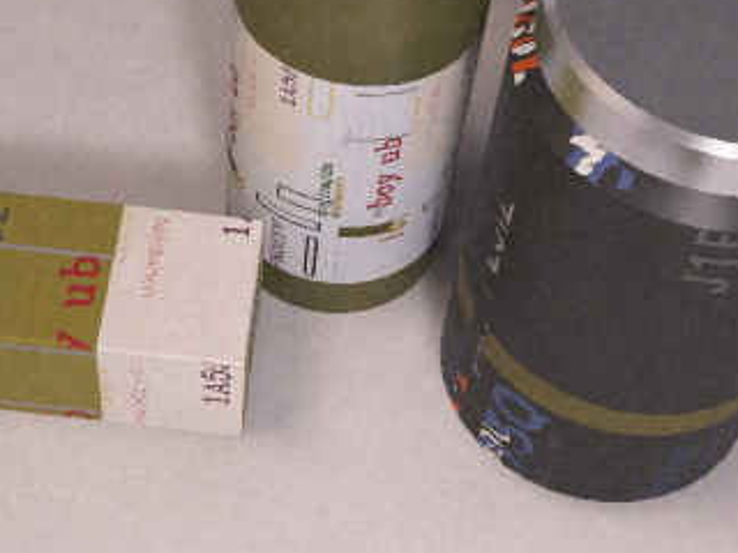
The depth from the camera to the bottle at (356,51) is 14.4 inches.
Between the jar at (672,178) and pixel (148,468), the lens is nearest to the jar at (672,178).
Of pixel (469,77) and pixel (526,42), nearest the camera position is pixel (526,42).
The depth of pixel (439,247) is 18.4 inches.
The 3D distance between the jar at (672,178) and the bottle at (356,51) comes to 3.4 inches.
